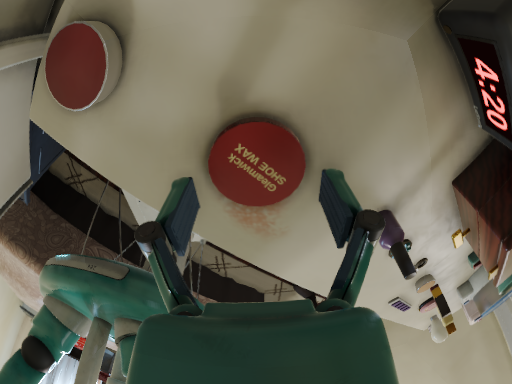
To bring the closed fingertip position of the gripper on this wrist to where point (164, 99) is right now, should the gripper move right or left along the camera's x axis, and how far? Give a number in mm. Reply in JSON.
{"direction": "left", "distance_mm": 64}

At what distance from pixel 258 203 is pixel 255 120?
66 millimetres

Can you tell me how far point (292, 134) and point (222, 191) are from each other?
0.067m

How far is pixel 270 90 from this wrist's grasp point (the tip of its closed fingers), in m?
0.067

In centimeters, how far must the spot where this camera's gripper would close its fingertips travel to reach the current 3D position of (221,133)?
4.9

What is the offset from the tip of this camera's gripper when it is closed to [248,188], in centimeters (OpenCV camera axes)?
(-0.7, -0.4, 3.1)

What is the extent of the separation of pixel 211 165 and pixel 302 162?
0.210ft

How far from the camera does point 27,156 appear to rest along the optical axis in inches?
9.76

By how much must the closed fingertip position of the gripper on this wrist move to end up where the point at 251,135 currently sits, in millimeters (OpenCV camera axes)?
(-4, -38, 6)

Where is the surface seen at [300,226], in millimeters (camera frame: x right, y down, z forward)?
(42, 33, 206)

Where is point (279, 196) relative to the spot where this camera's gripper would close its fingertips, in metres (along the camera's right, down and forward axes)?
(0.017, 0.002, 0.035)

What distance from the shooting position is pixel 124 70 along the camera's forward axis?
12.0 centimetres

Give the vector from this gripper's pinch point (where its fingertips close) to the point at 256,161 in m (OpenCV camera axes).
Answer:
(-0.001, -0.022, 0.017)

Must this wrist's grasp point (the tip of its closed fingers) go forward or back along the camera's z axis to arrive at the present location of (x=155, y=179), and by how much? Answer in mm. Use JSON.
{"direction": "forward", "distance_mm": 37}

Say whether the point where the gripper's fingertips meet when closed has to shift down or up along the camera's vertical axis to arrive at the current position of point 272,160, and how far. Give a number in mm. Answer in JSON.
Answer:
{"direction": "up", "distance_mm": 23}

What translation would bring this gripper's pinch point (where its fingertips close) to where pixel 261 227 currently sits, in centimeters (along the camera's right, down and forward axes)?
(0.4, 3.2, 7.0)

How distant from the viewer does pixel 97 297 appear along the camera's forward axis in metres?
0.318

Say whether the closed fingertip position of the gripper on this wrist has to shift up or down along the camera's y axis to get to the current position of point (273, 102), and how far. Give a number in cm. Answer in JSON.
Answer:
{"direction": "up", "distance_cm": 6.0}

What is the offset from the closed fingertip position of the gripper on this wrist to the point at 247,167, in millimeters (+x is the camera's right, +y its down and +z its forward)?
(-7, -19, 19)

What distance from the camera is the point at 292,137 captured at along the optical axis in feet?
0.469
